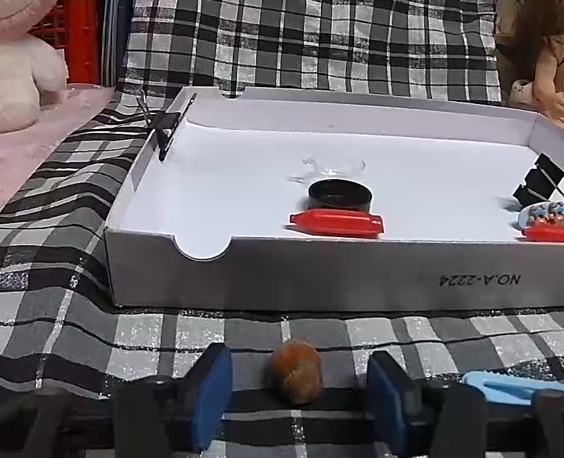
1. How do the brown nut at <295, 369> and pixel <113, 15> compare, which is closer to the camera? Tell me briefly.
The brown nut at <295, 369> is closest.
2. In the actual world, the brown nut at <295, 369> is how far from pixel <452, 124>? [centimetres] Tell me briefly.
My estimate is 30.2 cm.
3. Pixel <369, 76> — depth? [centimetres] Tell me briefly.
Close to 48.9 cm.
